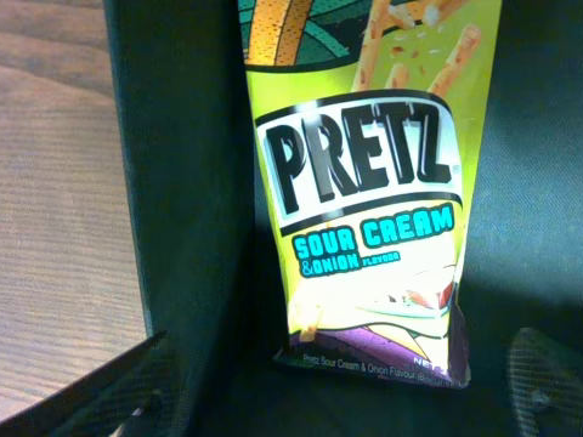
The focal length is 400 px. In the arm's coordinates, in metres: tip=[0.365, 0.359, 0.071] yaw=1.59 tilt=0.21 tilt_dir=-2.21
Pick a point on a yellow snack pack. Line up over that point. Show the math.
Yellow snack pack: at (367, 73)
Going straight down, the gripper lands at: (360, 288)
Gap right in the picture ≈ 0.000 m
Gap up in the picture ≈ 0.068 m
Picture right, in the arm's axes = (cos(yaw), sin(yaw)) = (cos(1.59), sin(1.59)) = (-0.019, 1.000)
Picture up, in the arm's axes = (-sin(yaw), cos(yaw)) = (-1.000, -0.019)
Move = gap right × picture right + gap up × picture up = 0.000 × (-0.019, 1.000) + 0.068 × (-1.000, -0.019) = (-0.068, -0.001) m
Goal = tip + move = (0.365, 0.359) + (-0.068, -0.001) = (0.297, 0.358) m
Length of the move = √((-0.068)² + (-0.001)²) = 0.068 m
Lined up to begin with (within 0.02 m)? 0.068 ≥ 0.02, so no
